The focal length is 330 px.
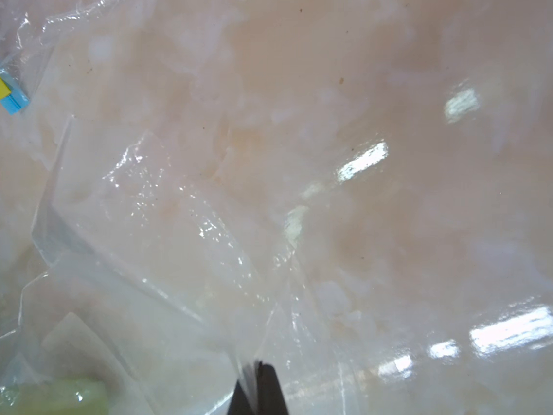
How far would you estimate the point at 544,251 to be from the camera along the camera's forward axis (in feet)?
0.386

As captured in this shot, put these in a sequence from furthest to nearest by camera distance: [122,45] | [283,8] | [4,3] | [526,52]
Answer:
1. [4,3]
2. [122,45]
3. [283,8]
4. [526,52]

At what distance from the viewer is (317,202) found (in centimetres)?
14.0

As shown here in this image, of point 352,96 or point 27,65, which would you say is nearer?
point 352,96

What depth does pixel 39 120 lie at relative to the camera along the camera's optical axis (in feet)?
0.615

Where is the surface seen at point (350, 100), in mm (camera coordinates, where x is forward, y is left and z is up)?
(127, -28, 38)

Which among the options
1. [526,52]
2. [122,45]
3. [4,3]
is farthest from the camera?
[4,3]

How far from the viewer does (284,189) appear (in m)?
0.144

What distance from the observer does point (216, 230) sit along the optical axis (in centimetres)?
15.9

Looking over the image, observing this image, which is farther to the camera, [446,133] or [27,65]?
[27,65]

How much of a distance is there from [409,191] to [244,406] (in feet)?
0.297

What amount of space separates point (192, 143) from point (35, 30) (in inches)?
4.65

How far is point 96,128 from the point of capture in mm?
173

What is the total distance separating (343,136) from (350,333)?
8.0 centimetres

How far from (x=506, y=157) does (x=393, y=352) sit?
0.270 feet

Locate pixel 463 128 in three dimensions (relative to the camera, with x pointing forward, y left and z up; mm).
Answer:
(118, -64, 26)

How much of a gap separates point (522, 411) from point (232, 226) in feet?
0.432

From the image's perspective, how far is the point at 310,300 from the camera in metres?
0.150

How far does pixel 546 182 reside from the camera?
0.372ft

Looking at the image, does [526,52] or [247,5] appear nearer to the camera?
[526,52]

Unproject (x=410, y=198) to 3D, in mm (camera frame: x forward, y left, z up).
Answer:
(128, -50, 3)

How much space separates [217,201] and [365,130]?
0.239 feet

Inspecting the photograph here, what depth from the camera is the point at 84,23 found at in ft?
0.529
